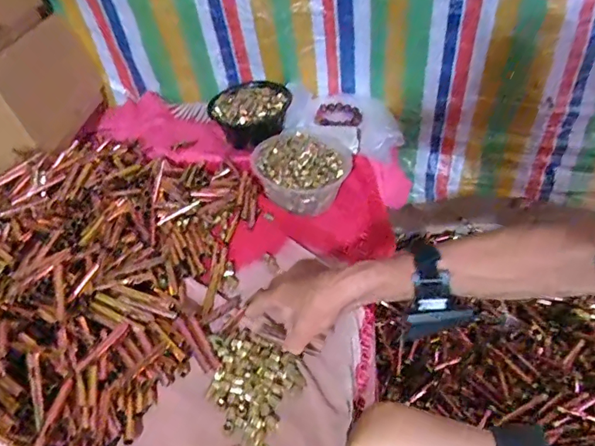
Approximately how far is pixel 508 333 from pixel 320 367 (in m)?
0.557

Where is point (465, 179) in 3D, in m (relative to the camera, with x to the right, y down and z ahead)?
(0.397, -0.104, 1.108)

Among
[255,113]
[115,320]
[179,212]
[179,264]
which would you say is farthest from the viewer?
[255,113]

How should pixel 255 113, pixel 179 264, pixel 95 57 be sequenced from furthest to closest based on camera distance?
pixel 95 57 → pixel 255 113 → pixel 179 264

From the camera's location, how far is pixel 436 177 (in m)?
1.110

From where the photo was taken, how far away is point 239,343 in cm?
59.1

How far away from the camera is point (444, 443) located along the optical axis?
1.496 feet

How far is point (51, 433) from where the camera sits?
1.562ft

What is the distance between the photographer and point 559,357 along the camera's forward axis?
0.887 metres

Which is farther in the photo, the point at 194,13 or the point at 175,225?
the point at 194,13

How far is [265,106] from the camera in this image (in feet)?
2.921

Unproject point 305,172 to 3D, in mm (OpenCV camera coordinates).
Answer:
(13, -81, 735)

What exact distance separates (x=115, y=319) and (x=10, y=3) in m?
0.617

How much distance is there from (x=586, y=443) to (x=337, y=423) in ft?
1.792

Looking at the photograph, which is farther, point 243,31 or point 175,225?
point 243,31

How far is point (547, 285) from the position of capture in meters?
0.432

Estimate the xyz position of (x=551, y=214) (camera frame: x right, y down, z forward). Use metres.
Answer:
(0.619, -0.021, 1.146)

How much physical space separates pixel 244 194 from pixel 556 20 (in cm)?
68.5

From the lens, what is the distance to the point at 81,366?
1.816 ft

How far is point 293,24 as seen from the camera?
0.906m

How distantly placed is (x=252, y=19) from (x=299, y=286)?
60.2cm

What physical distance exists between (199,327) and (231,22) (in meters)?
0.605
